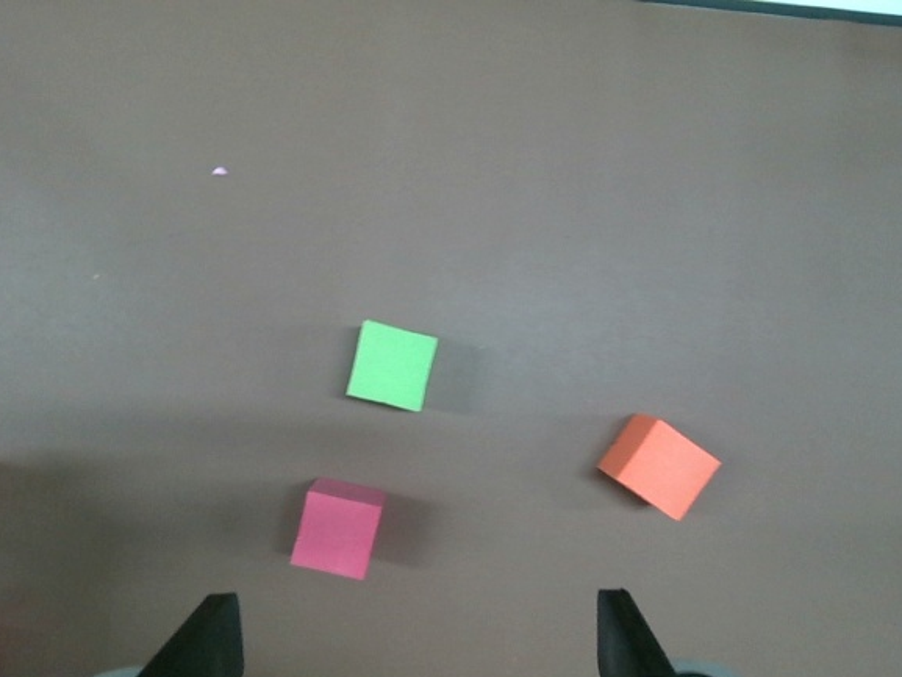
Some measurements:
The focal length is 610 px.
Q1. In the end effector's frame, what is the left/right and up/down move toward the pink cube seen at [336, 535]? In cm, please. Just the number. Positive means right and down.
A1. -8.2, 9.8

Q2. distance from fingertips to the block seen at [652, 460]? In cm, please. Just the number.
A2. 35.3

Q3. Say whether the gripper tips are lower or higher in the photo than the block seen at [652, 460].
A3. lower

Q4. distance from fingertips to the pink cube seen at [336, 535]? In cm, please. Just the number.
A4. 32.5

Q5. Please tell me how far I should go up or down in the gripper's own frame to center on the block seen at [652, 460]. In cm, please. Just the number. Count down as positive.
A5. 4.2

